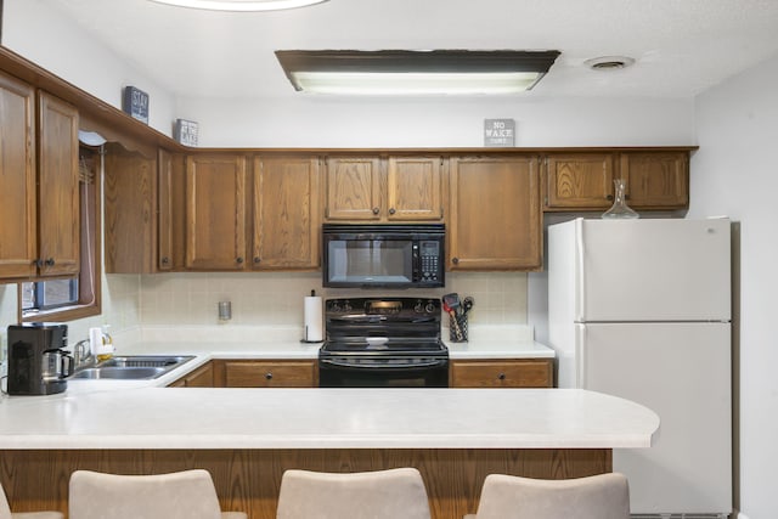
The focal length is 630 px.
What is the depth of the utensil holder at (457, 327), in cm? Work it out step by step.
Endpoints: (454, 311), (458, 342)
Physical size ≈ 19.8 cm
Size in pixels = √((458 − 454)² + (342 − 311)²) = 31 px
Distance = focal length × physical size / size in pixels = 630 × 19.8 / 31 = 402.4 cm
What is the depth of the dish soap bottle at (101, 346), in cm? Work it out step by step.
Endpoints: (100, 326), (100, 362)
Physical size ≈ 18.4 cm
Size in pixels = 362 − 326 = 36 px
Distance = focal length × physical size / size in pixels = 630 × 18.4 / 36 = 322.0 cm
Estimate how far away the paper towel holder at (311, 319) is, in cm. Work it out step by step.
Endpoints: (314, 288), (312, 343)
Physical size ≈ 34.6 cm
Size in pixels = √((314 − 312)² + (343 − 288)²) = 55 px
Distance = focal length × physical size / size in pixels = 630 × 34.6 / 55 = 396.3 cm
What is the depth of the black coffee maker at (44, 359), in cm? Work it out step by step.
Endpoints: (40, 322), (40, 395)
Physical size ≈ 28.1 cm
Size in pixels = 395 − 322 = 73 px
Distance = focal length × physical size / size in pixels = 630 × 28.1 / 73 = 242.5 cm
